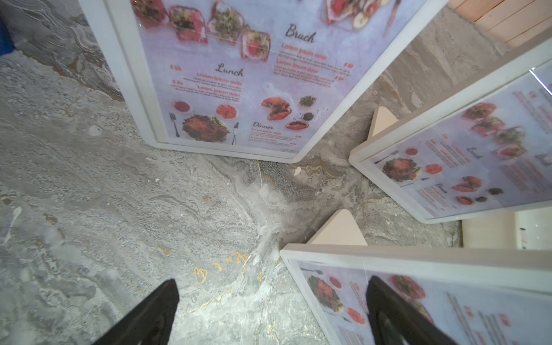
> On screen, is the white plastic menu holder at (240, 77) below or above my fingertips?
In the 2D image, the white plastic menu holder at (240, 77) is above the fingertips.
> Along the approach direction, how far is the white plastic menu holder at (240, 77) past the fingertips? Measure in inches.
Close to 3.0 in.
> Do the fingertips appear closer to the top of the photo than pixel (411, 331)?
Yes.
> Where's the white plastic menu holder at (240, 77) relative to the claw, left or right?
left
